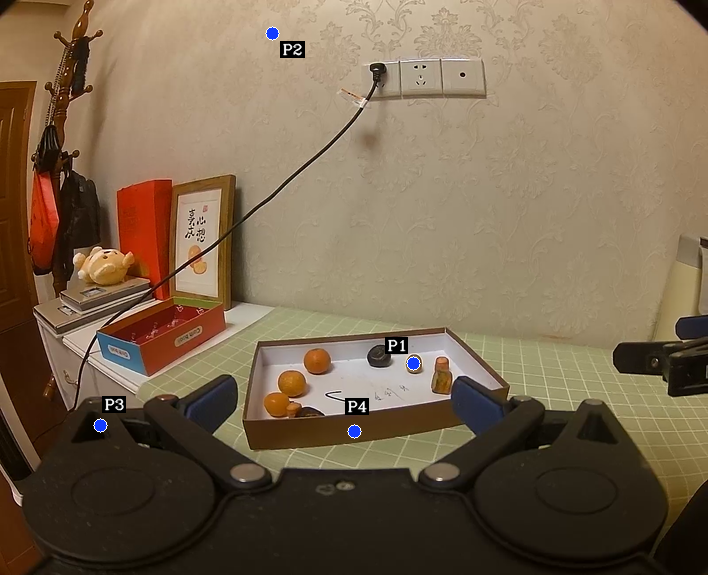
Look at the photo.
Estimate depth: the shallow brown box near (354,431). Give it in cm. It's about 34.8 centimetres away.
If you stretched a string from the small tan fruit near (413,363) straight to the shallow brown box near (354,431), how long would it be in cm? Close to 18.4 centimetres.
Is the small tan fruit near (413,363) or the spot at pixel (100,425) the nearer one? The spot at pixel (100,425), by the look of it.
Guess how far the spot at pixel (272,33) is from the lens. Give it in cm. Maybe 63.7 centimetres.
